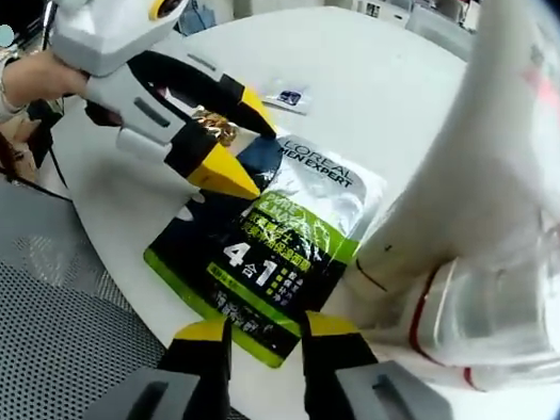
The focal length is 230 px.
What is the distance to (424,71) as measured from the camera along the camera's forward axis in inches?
12.62

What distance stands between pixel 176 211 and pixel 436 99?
15.25 inches

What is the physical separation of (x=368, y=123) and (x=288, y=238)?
0.506ft

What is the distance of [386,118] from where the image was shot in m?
0.216

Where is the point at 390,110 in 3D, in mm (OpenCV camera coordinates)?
(133, -119, 226)

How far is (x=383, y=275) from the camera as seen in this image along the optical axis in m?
0.081

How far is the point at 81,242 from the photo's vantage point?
5.65 inches

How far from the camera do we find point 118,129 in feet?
0.677

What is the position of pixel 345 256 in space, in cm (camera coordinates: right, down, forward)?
(4.1, 2.9, 13.5)

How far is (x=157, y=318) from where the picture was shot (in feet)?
0.374

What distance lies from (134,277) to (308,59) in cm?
35.2

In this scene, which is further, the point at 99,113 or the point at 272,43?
the point at 272,43

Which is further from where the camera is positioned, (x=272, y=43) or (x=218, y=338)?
(x=272, y=43)

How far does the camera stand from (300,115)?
0.684 ft

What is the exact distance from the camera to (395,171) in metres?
0.177

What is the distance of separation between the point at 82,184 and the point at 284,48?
1.174 ft

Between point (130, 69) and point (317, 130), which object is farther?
point (317, 130)
